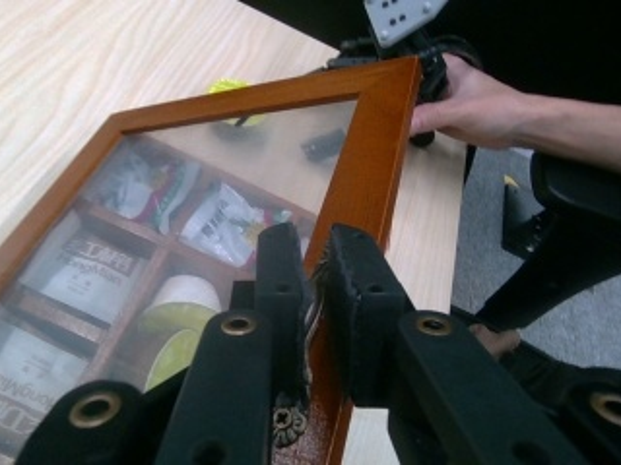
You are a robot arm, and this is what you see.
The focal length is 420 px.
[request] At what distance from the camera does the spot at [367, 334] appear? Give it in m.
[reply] 0.080 meters.
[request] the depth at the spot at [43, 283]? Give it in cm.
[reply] 20.4 centimeters.
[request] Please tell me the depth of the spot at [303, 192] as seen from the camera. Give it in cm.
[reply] 18.8 centimeters.
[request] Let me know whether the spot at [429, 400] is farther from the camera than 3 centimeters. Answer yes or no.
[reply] Yes.
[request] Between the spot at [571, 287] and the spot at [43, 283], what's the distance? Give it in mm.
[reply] 519 millimeters.
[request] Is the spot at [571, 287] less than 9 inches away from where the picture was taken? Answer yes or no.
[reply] No.
